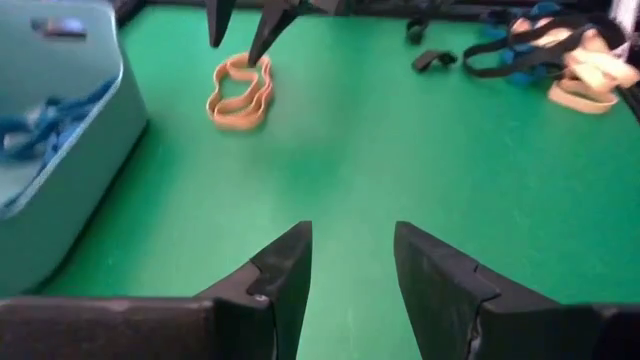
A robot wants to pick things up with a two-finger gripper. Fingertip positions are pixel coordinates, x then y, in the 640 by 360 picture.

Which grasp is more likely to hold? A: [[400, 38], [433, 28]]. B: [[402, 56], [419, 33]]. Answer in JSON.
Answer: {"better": "A", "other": "finger_hits_object"}

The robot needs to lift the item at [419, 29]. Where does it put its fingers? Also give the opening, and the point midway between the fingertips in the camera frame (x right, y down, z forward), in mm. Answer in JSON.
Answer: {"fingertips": [[399, 28], [431, 36]], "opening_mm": 49, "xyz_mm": [138, -226, 482]}

